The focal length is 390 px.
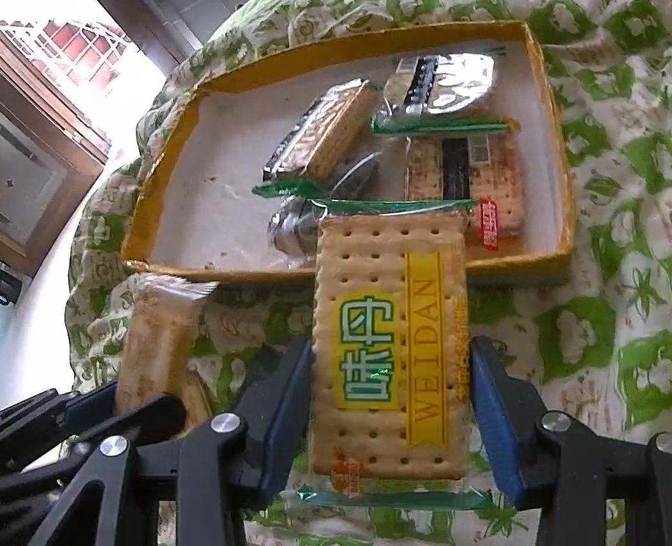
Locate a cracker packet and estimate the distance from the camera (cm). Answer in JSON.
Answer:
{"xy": [392, 343], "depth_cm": 10.9}

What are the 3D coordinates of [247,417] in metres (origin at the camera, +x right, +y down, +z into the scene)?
(-0.021, 0.033, 0.084)

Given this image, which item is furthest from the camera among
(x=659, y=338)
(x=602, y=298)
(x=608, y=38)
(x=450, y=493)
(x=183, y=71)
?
(x=183, y=71)

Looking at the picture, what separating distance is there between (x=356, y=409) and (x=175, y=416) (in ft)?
0.279

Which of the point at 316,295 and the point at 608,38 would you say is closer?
the point at 316,295

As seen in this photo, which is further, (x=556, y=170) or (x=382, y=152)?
(x=382, y=152)

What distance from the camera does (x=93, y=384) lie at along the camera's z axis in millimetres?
321

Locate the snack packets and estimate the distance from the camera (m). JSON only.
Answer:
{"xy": [463, 174], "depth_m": 0.200}

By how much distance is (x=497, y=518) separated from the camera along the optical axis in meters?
0.146

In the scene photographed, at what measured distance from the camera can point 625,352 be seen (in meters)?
0.128

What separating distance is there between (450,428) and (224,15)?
4.280 feet

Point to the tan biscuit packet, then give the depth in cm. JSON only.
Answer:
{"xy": [159, 343], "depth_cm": 15.2}

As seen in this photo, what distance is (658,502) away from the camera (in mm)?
43

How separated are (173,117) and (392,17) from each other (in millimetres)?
217

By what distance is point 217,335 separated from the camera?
9.77 inches

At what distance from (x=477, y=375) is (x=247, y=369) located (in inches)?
6.38

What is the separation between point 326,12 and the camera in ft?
0.964

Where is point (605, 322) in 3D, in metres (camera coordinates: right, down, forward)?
(0.126, 0.026, 0.153)

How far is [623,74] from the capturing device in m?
0.185

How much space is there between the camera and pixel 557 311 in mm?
170
